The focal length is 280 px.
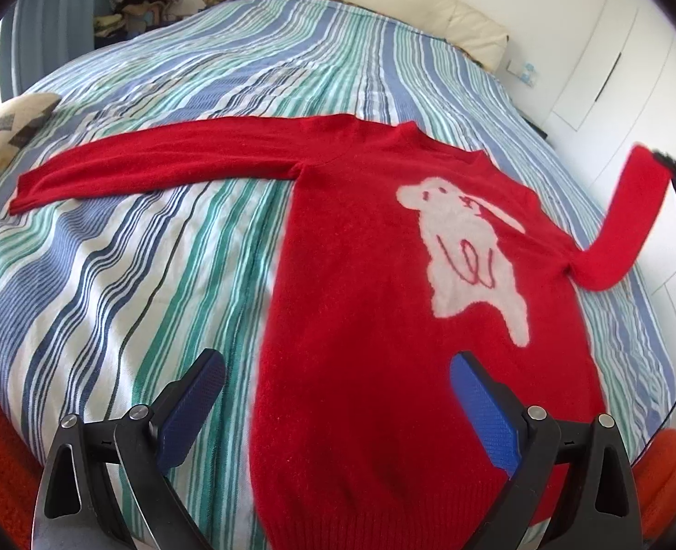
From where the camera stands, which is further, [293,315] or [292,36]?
[292,36]

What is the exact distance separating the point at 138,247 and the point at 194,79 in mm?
393

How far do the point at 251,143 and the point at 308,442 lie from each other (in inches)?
10.50

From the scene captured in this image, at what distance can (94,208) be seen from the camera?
0.570 ft

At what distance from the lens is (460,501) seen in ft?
0.370

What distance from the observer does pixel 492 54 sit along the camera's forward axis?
1128 mm

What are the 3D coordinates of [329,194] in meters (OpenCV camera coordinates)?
(-0.007, -0.070, 0.240)

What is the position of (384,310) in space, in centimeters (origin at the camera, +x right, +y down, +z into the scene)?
(3.1, 2.3, 18.7)

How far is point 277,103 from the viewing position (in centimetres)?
34.2

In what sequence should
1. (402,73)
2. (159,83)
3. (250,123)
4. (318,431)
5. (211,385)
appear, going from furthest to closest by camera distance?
1. (402,73)
2. (159,83)
3. (250,123)
4. (318,431)
5. (211,385)

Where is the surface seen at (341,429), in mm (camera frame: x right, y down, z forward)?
(2, 76, 126)

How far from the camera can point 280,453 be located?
0.109 metres

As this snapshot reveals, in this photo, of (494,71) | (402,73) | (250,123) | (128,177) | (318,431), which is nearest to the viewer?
(318,431)

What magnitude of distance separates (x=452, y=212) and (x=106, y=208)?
0.339m

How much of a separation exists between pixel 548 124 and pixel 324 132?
2249mm

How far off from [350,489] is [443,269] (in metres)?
0.183

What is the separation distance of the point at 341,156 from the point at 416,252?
138 millimetres

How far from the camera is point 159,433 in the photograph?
56mm

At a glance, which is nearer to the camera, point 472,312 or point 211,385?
point 211,385

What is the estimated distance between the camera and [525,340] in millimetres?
206

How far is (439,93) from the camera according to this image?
0.760m

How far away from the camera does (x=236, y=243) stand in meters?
0.187

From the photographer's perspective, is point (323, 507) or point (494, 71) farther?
point (494, 71)
